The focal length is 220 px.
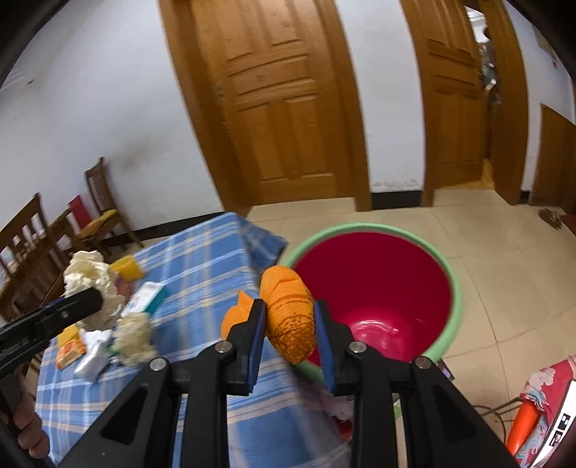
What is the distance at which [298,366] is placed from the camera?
211mm

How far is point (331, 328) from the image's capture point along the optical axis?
0.306 feet

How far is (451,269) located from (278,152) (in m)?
1.399

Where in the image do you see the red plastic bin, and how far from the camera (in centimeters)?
(382,288), 39.5 centimeters

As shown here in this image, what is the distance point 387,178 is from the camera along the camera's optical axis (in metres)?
1.178

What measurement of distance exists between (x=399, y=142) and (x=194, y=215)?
148.4cm

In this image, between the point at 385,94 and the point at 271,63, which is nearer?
the point at 385,94

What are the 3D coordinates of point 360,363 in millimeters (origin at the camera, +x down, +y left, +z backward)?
(40, -26, -69)

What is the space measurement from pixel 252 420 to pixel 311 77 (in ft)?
4.856

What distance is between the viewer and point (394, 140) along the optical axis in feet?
3.331

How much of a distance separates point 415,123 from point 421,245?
106.9 centimetres

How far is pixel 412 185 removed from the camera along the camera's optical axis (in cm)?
117.1

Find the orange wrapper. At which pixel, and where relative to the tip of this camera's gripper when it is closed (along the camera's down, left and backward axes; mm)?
[290,317], offset (-2, 0, 19)

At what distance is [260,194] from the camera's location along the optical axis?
1633mm

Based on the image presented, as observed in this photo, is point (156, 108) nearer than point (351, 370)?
No

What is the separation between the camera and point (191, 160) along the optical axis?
127.3cm

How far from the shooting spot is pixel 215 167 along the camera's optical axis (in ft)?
4.211

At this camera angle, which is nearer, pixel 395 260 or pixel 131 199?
pixel 395 260

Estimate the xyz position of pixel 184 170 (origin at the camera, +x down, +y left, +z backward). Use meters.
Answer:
(-0.543, 0.715, -1.329)
